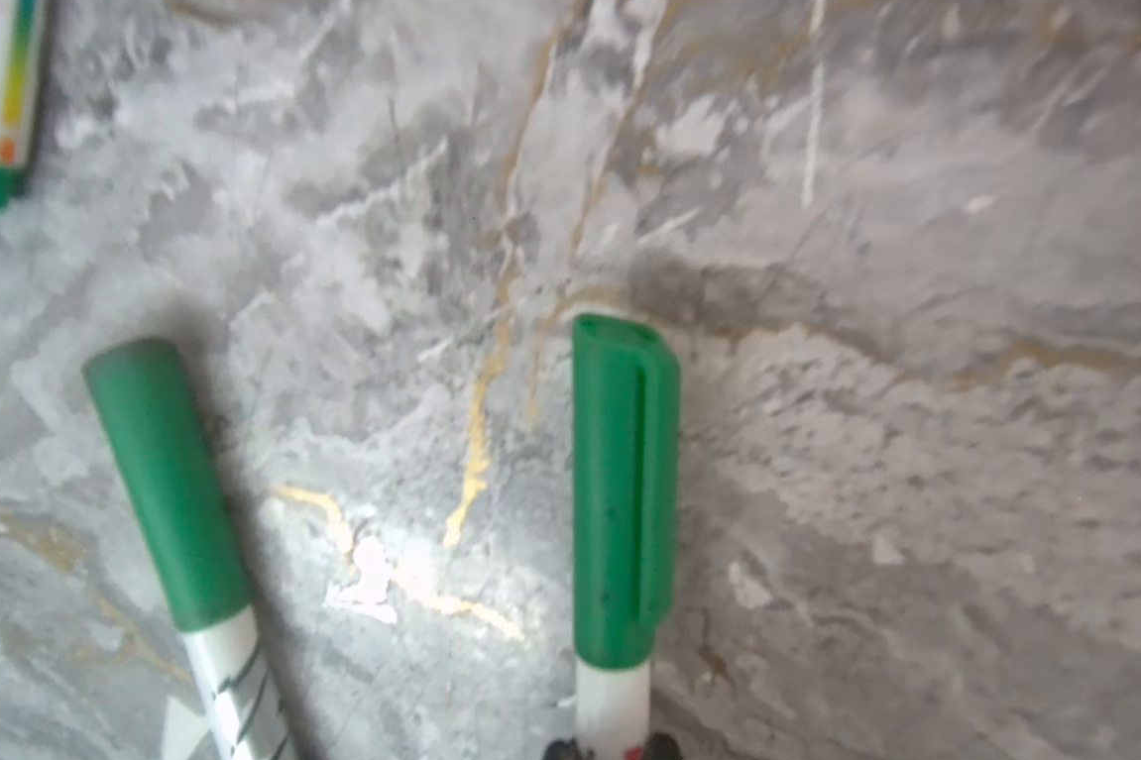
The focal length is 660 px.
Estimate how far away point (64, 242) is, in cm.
10.6
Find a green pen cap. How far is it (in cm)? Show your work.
Pixel: (608, 591)
Edges: (574, 492), (675, 491)
Size in pixels = √((675 − 574)² + (492 − 491)²) = 101 px
Physical size ≈ 1.2 cm
Distance from the camera = focal length × physical size / size in pixels = 660 × 1.2 / 101 = 7.8 cm
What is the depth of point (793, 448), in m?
0.091
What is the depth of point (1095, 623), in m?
0.087
